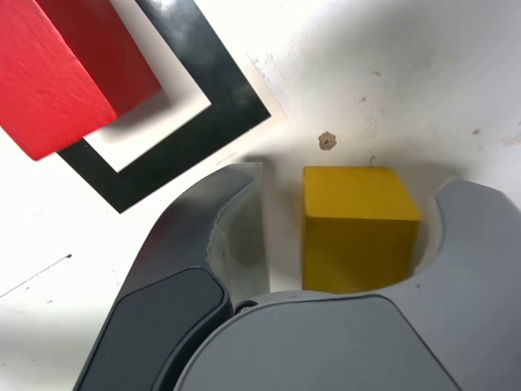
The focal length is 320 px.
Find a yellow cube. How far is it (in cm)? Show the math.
Pixel: (361, 212)
Edges: (303, 229), (416, 231)
Apparent span = sqrt((416 - 303)^2 + (231 - 229)^2) = 113 px
Physical span ≈ 3.8 cm
Distance from the camera = focal length * physical span / apparent span = 320 * 3.8 / 113 = 10.8 cm
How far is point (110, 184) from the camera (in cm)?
16.1
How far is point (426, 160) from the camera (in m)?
0.139
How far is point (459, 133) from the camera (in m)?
0.131
